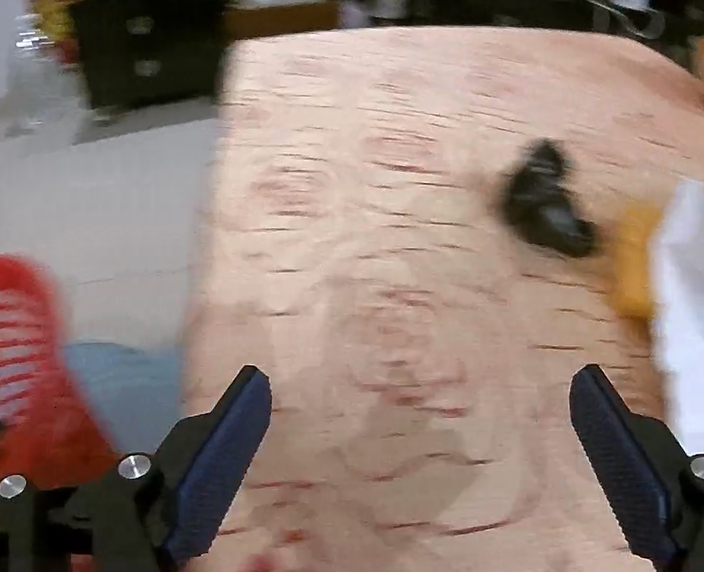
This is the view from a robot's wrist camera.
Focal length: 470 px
Operator: Estimate the depth separation of the surface at [88, 138] relative to the surface at [453, 270]. In centimetres, please.
Robot: The surface at [88, 138] is farther by 105 centimetres.
Operator: the surface at [692, 24] further than 300 centimetres from cam
Robot: No.
Operator: What is the distance between the camera and the surface at [189, 62], in centimetres?
Robot: 126 centimetres or so.
Operator: If I'm looking through this camera, how far away is the surface at [449, 7], in centimetres?
Robot: 120 centimetres.
Operator: is the camera less than 40 centimetres away from the surface at [407, 413]
Robot: Yes.
